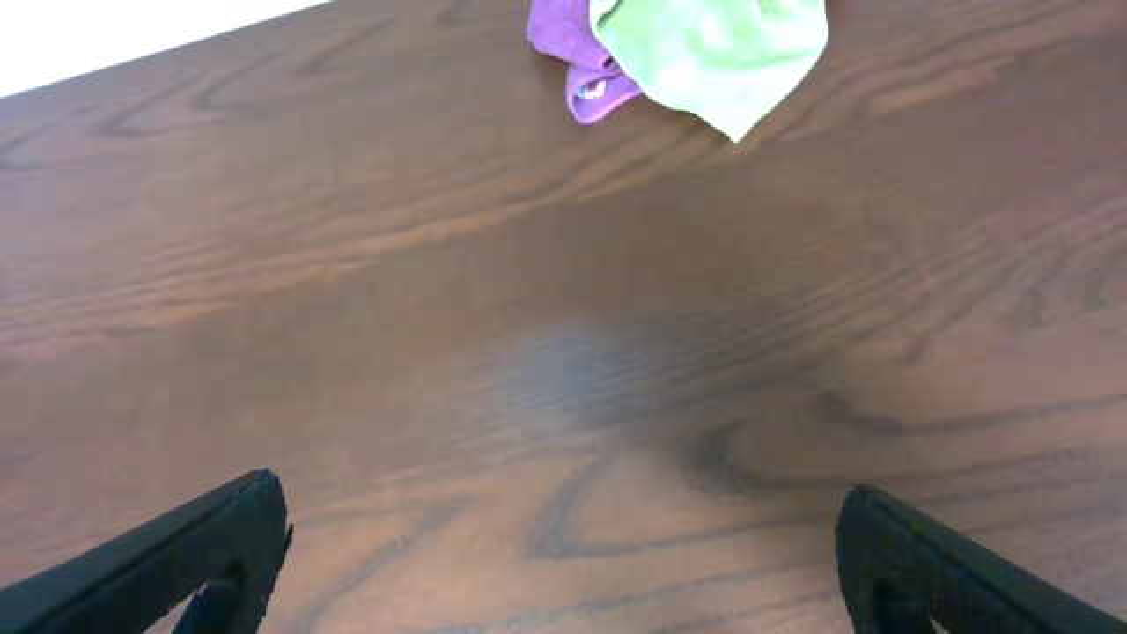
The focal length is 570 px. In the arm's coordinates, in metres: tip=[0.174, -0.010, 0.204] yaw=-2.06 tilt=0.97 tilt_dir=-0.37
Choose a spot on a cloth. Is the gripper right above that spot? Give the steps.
Cloth: pixel (717, 55)
Going straight down, the gripper lands at: (633, 604)
Gap right in the picture ≈ 0.084 m
Gap up in the picture ≈ 0.360 m
Picture right, in the arm's axes = (cos(yaw), sin(yaw)) = (cos(-2.06), sin(-2.06)) = (-0.470, -0.883)
Picture up, in the arm's axes = (-sin(yaw), cos(yaw)) = (0.883, -0.470)
Move = gap right × picture right + gap up × picture up = 0.084 × (-0.470, -0.883) + 0.360 × (0.883, -0.470) = (0.278, -0.243) m
Goal = tip + move = (0.174, -0.010) + (0.278, -0.243) = (0.452, -0.253) m
Length of the move = √(0.278² + (-0.243)²) = 0.369 m
Lined up (within 0.02 m)? 0.369 ≥ 0.02, so no
